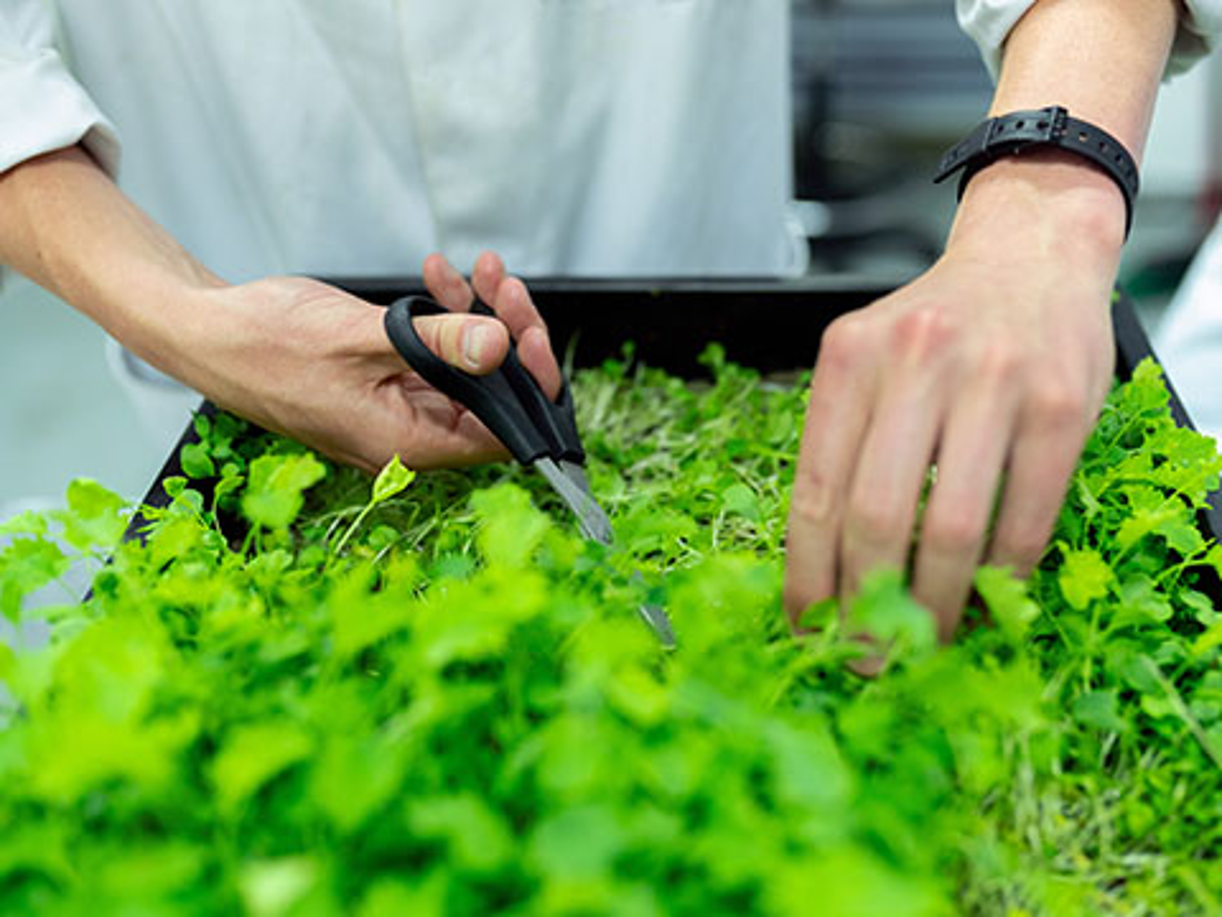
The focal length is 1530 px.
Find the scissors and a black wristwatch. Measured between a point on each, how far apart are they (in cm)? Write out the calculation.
Scissors: at (518, 424), depth ≈ 59.6 cm
Black wristwatch: at (1042, 136), depth ≈ 56.8 cm
Difference across the image ≈ 22.4 cm
Depth difference = 59.6 − 56.8 = 2.8 cm
Straight-line distance = √(difference across the image² + depth difference²) = √(22.4² + 2.8²) = 22.6 cm
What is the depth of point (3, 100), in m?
0.64
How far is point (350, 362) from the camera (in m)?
0.61
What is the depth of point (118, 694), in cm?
41.2
